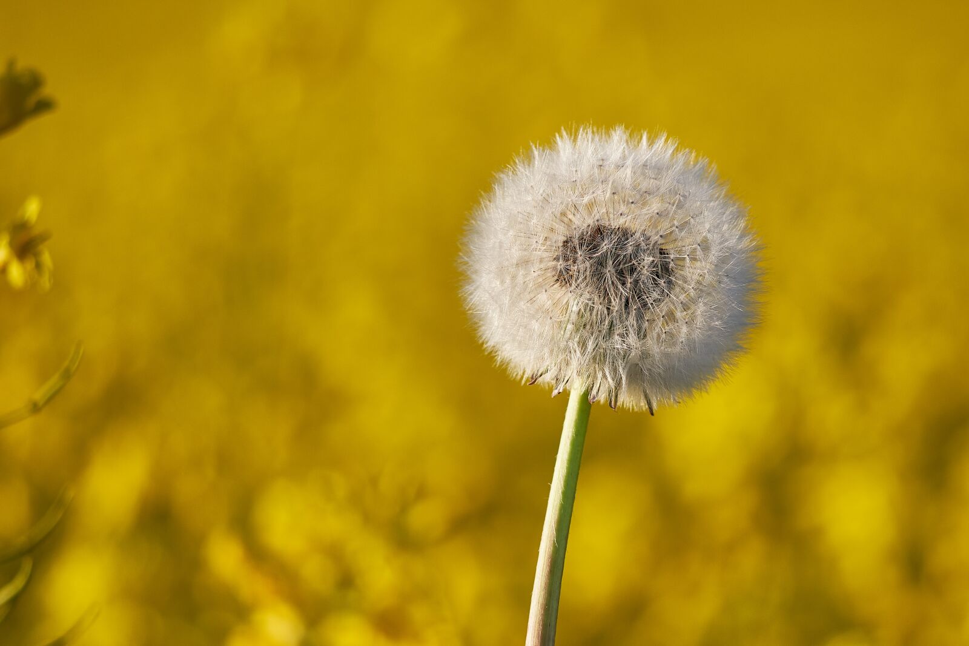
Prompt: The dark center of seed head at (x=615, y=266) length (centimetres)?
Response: 1.7 centimetres

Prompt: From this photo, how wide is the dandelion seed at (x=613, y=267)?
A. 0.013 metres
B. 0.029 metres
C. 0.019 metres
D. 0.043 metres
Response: D

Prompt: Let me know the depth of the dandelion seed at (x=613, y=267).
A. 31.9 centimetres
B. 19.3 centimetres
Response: B

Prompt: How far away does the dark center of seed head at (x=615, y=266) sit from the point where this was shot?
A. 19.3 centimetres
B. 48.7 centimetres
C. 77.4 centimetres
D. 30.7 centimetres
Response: A

